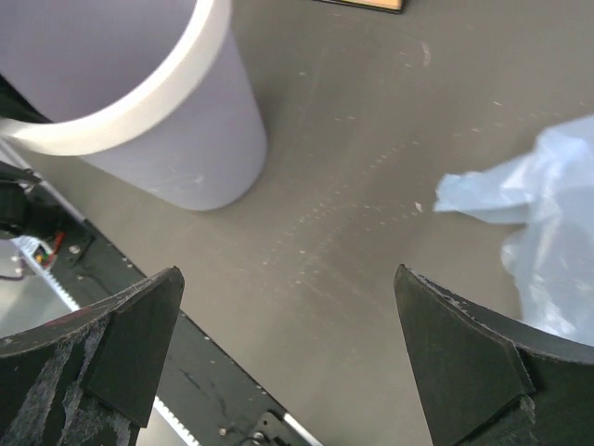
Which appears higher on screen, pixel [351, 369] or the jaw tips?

the jaw tips

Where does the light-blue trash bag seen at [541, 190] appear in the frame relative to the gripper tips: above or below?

above

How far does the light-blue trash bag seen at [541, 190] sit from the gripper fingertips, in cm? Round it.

32

